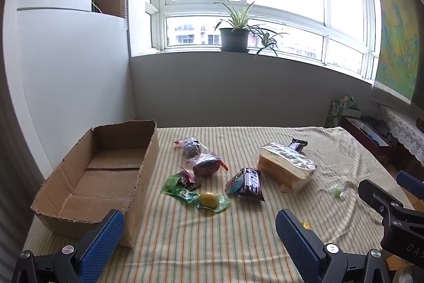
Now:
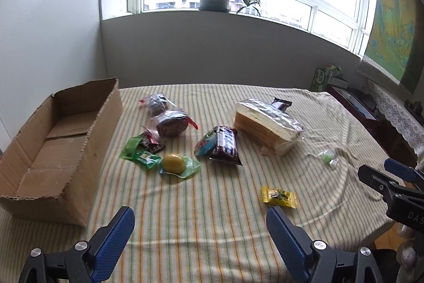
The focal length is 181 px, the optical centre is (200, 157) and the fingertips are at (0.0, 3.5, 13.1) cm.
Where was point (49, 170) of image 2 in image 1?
[93, 198]
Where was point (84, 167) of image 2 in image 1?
[137, 200]
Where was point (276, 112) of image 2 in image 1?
[293, 153]
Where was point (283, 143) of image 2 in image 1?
[299, 181]
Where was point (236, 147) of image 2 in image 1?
[260, 186]
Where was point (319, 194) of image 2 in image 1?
[329, 222]
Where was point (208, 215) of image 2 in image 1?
[237, 241]
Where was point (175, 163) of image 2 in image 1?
[210, 200]
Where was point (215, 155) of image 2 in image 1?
[243, 193]
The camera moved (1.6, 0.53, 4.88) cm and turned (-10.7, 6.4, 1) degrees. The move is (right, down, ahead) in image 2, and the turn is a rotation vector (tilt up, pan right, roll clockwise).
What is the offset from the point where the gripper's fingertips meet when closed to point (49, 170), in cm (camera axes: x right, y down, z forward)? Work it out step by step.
Match in image 1: (93, 198)
Lens distortion: too large to triangulate
Depth by eye ≈ 19.8 cm
Right of the camera ≈ -22.3 cm
Down from the camera ≈ 1.8 cm
From the fingertips = (right, down, depth) − fingertips = (-22.3, 1.8, 19.8) − (0.0, 3.5, 13.1) = (-22.3, -1.7, 6.7) cm
Would closing now pinch that exact spot? no
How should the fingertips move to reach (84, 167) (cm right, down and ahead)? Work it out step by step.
Match in image 1: (137, 200)
Lens distortion: too large to triangulate
Depth by eye ≈ 15.1 cm
Right of the camera ≈ -11.3 cm
Down from the camera ≈ 0.9 cm
From the fingertips = (right, down, depth) − fingertips = (-11.3, 0.9, 15.1) − (0.0, 3.5, 13.1) = (-11.3, -2.6, 2.0) cm
Would closing now pinch that exact spot? no
